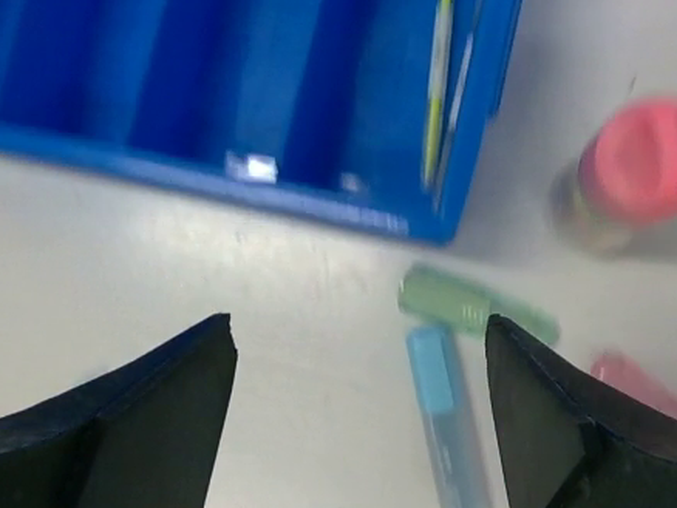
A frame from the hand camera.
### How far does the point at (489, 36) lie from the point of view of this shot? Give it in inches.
10.1 inches.

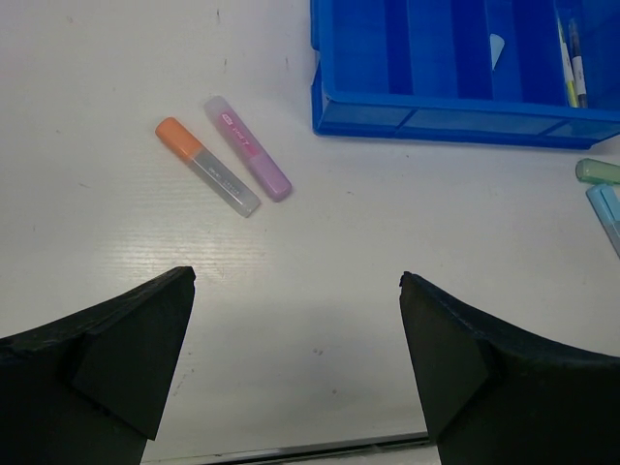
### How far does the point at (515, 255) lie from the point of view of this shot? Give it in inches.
16.2 inches.

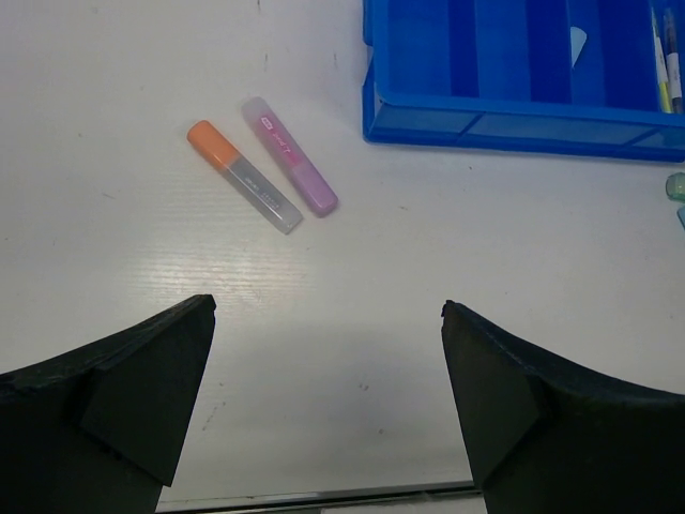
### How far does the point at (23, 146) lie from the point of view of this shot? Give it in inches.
13.5 inches.

